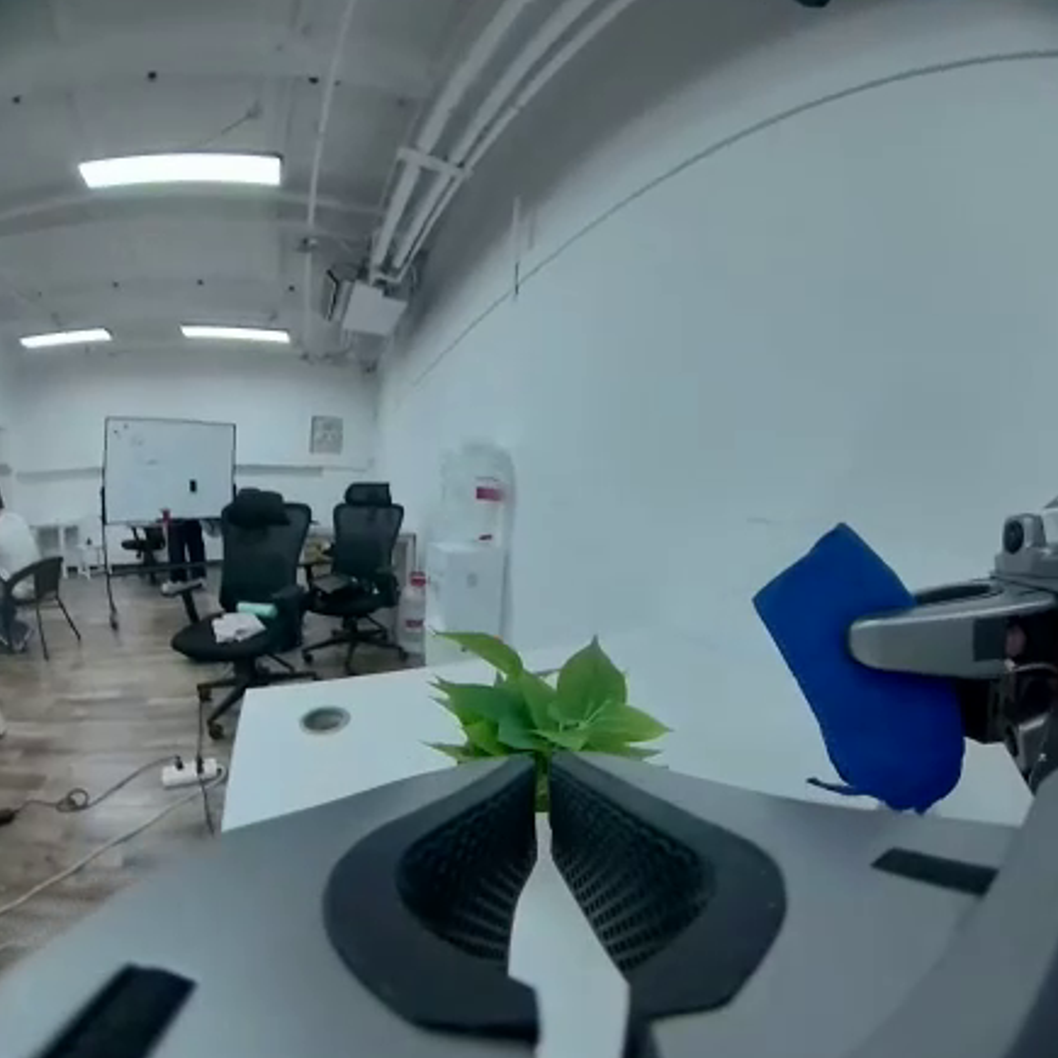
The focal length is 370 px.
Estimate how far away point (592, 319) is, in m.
1.16
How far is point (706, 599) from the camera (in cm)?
87.2
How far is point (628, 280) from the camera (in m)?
1.00
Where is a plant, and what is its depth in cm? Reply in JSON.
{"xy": [543, 694], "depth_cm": 25.9}
